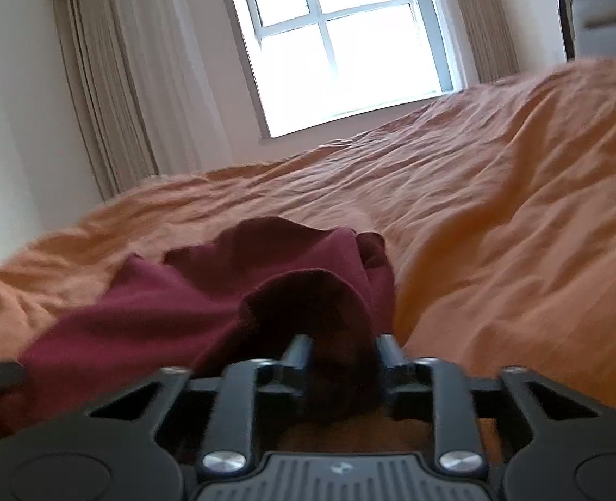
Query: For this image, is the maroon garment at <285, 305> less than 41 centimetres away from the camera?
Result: Yes
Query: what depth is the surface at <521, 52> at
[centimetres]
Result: Around 219 centimetres
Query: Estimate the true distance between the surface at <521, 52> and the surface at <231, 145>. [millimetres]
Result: Around 2159 millimetres
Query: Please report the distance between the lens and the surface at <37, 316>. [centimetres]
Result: Around 41 centimetres
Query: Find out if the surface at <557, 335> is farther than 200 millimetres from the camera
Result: No
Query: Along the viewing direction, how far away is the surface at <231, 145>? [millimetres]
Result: Around 2837 millimetres
